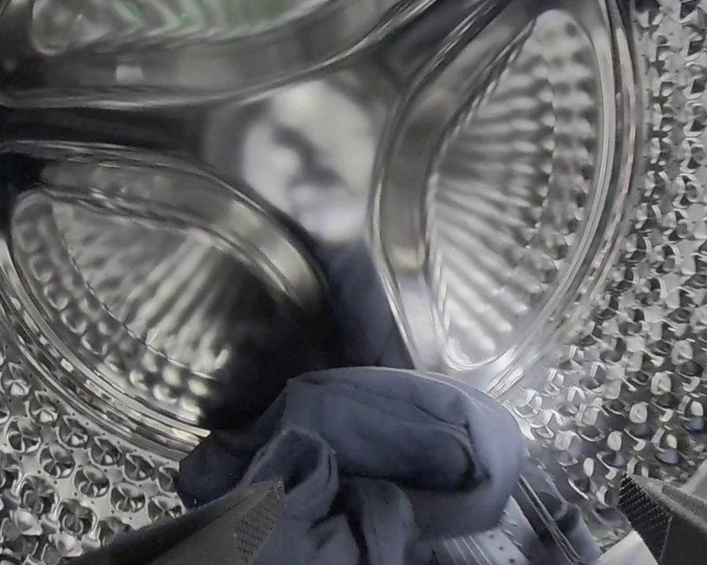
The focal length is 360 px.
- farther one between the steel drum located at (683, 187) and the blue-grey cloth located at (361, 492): The steel drum.
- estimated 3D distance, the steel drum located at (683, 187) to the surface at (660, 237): 1.6 inches.
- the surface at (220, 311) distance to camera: 9.7 inches.
